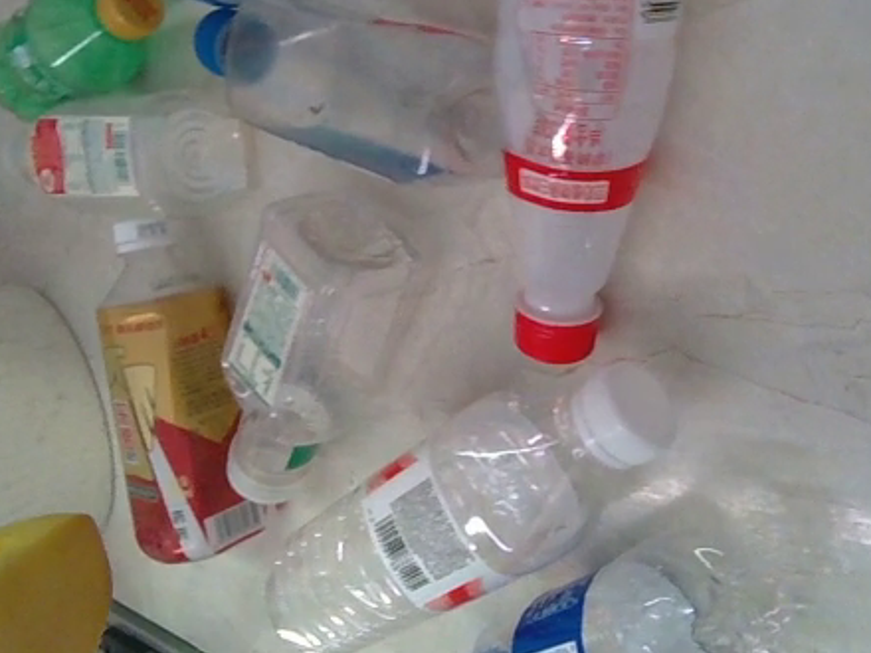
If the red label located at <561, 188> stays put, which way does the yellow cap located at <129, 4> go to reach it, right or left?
Right
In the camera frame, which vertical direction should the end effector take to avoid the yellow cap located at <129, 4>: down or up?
Down
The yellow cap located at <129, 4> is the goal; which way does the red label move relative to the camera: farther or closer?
Farther
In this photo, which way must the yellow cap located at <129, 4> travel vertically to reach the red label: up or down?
Down
